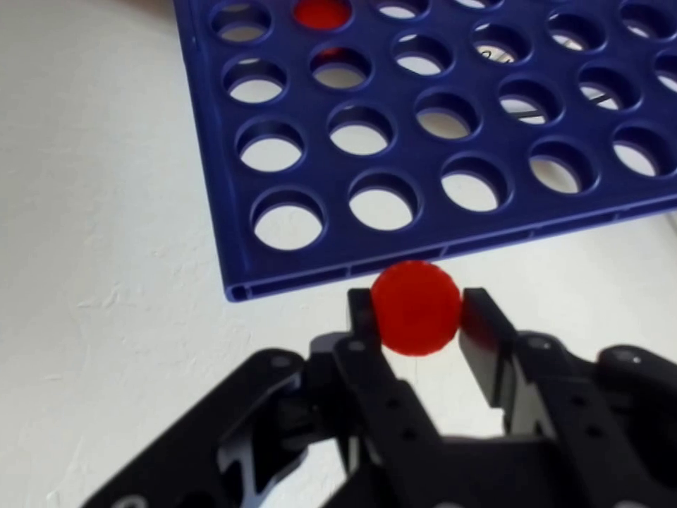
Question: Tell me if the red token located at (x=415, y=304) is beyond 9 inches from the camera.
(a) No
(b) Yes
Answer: (a) No

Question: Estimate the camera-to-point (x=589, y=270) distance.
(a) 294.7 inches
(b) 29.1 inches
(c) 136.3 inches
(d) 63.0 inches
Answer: (b) 29.1 inches

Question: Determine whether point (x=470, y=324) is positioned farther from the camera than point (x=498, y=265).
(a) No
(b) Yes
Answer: (a) No

